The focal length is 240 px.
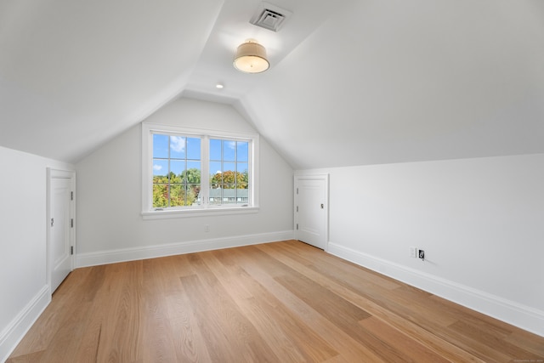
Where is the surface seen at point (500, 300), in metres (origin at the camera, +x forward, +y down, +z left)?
(2.13, 1.04, -2.00)

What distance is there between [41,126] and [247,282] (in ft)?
7.63

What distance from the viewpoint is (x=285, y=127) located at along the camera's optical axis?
377 centimetres

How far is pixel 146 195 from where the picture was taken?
366cm

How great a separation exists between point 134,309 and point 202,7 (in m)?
2.56

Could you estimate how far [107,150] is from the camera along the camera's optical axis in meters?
3.42

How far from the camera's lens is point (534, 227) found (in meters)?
1.97

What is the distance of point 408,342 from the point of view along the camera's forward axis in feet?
5.90

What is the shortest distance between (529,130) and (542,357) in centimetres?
159

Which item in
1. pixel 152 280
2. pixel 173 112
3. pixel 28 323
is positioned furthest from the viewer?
pixel 173 112

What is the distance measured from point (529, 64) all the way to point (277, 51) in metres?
1.92

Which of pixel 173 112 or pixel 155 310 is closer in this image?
pixel 155 310

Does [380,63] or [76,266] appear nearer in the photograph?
[380,63]

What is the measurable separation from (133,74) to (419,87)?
2.30 meters

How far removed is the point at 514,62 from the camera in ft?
5.03

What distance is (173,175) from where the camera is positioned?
13.0 ft

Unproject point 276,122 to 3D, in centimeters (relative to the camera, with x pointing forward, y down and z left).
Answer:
(381, -92, -7)

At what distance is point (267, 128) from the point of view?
4156 mm

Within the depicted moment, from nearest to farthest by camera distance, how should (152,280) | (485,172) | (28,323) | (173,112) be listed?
(28,323) → (485,172) → (152,280) → (173,112)

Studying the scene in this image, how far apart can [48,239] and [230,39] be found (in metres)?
2.55

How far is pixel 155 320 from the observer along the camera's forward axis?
2.06 metres

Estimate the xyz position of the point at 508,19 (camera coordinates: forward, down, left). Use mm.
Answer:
(1389, -928, -1354)

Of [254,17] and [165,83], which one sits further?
[165,83]
